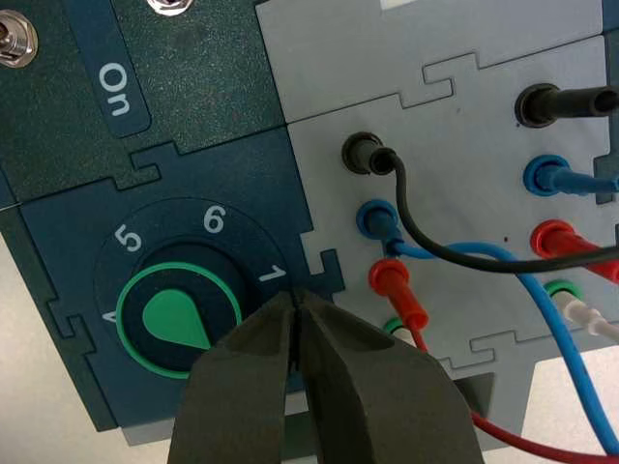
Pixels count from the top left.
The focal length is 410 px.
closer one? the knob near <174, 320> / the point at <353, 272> knob near <174, 320>
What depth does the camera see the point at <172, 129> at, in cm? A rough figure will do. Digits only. 13
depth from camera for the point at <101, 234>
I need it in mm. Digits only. 141
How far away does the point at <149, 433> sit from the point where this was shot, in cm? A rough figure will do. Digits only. 17
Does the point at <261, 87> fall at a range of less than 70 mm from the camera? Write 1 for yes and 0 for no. 0
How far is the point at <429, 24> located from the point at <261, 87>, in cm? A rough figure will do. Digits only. 5
